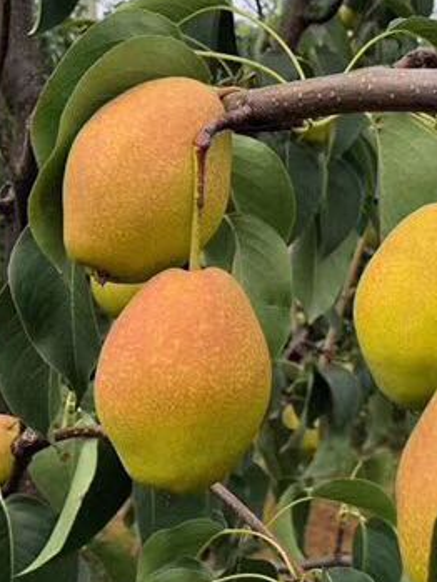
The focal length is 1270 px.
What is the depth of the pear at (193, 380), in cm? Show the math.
Endpoints: (182, 269), (182, 493)
True size ≈ 7.5 cm
Size in the image = 493 - 269 = 224 px
Distance = focal length * true size / size in the image = 1270 * 7.5 / 224 = 42.5 cm
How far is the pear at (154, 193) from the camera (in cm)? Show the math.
Endpoints: (147, 81), (146, 281)
True size ≈ 7.1 cm
Size in the image = sqrt((147 - 146)^2 + (281 - 81)^2) = 200 px
Distance = focal length * true size / size in the image = 1270 * 7.1 / 200 = 45.1 cm
